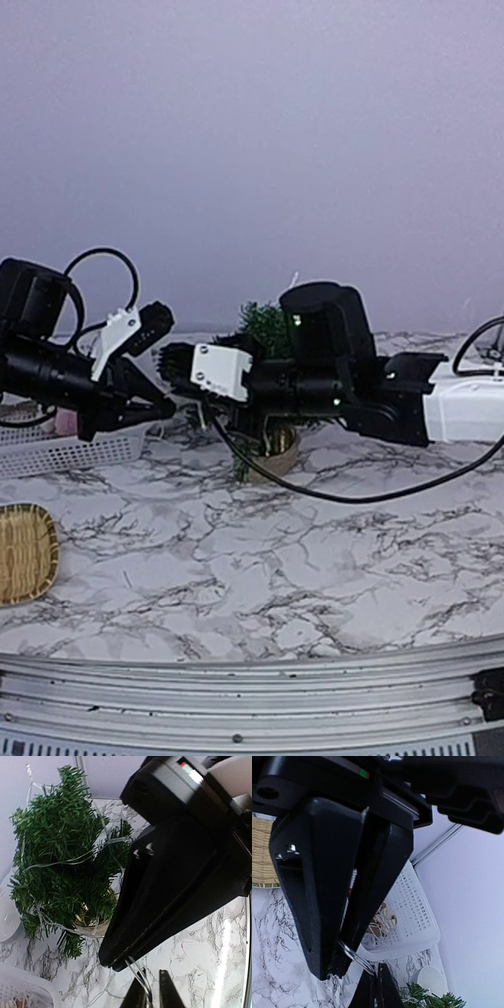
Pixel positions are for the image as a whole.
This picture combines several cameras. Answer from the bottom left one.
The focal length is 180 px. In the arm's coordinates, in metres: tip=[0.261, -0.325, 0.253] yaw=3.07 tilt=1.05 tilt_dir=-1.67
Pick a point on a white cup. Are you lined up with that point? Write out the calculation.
White cup: at (1, 919)
Where the gripper would land, going straight down: (148, 989)
Error right in the picture ≈ -0.357 m
Error up in the picture ≈ 0.110 m
Picture right, in the arm's axes = (cos(yaw), sin(yaw)) = (cos(3.07), sin(3.07)) = (-0.997, 0.072)
Picture up, in the arm's axes = (-sin(yaw), cos(yaw)) = (-0.072, -0.997)
Move = error right × picture right + error up × picture up = -0.357 × (-0.997, 0.072) + 0.110 × (-0.072, -0.997) = (0.348, -0.135) m
New position = tip + move = (0.261, -0.325) + (0.348, -0.135) = (0.609, -0.460) m
Length of the move = √(0.348² + (-0.135)²) = 0.373 m
Lined up (within 0.02 m)? 0.373 ≥ 0.02, so no
